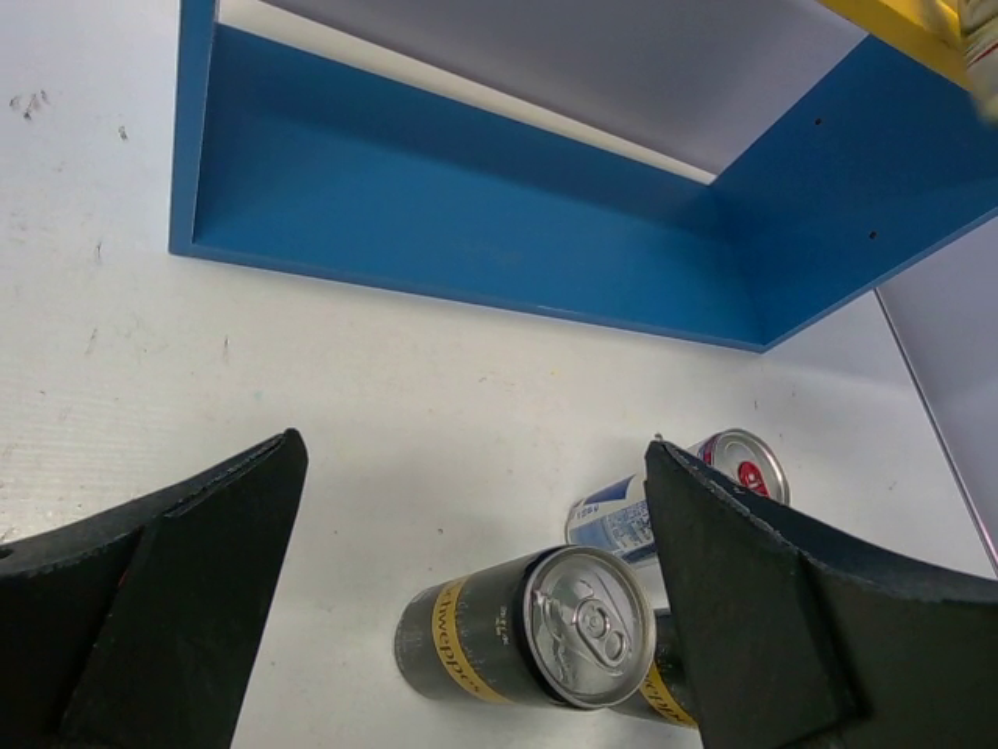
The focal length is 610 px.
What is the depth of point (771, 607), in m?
0.08
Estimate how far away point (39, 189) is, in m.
0.34
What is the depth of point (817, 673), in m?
0.07
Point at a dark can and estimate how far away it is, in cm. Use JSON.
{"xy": [549, 628], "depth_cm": 20.8}
